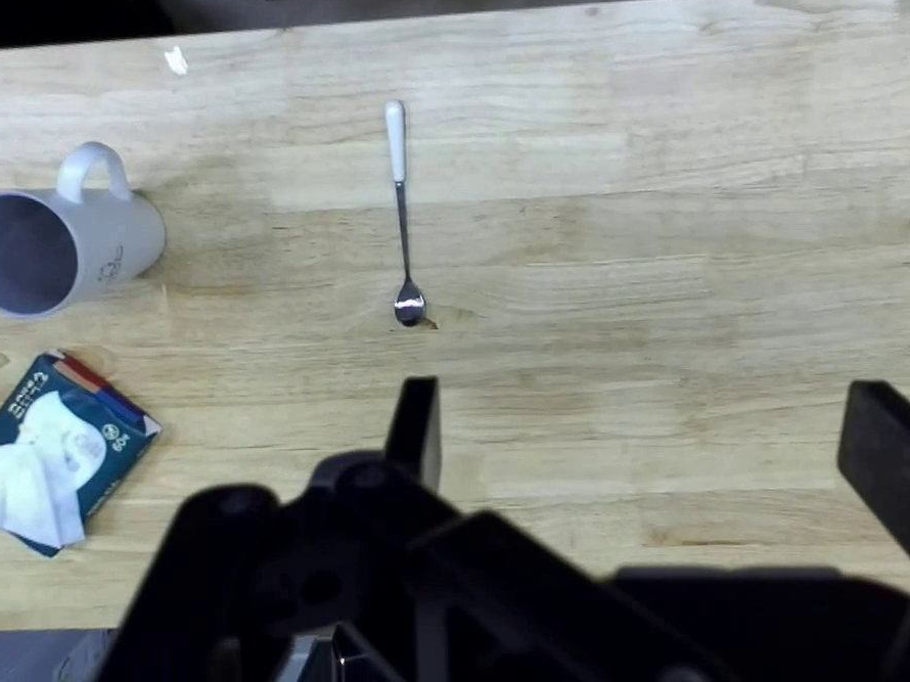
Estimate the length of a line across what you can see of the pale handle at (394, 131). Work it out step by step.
Actual span ≈ 6.0 cm
Opposite edges: (394, 101), (396, 181)
Span in pixels = √((396 − 394)² + (181 − 101)²) = 80 px
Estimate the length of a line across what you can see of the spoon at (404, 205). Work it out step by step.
Actual span ≈ 17.6 cm
Opposite edges: (400, 102), (410, 326)
Span in pixels = √((410 − 400)² + (326 − 102)²) = 224 px
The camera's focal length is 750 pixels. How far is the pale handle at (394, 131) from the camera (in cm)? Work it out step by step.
Depth = focal length × actual span ÷ span in pixels = 750 × 6.0 ÷ 80 = 56.2 cm
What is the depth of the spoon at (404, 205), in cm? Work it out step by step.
Depth = focal length × actual span ÷ span in pixels = 750 × 17.6 ÷ 224 = 58.9 cm
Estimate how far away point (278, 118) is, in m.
0.584
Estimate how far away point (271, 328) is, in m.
0.624
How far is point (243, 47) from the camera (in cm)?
57.2
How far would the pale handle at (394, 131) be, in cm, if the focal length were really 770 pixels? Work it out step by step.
Depth = focal length × actual span ÷ span in pixels = 770 × 6.0 ÷ 80 = 57.8 cm
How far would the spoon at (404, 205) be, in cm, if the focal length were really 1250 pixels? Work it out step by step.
Depth = focal length × actual span ÷ span in pixels = 1250 × 17.6 ÷ 224 = 98.2 cm
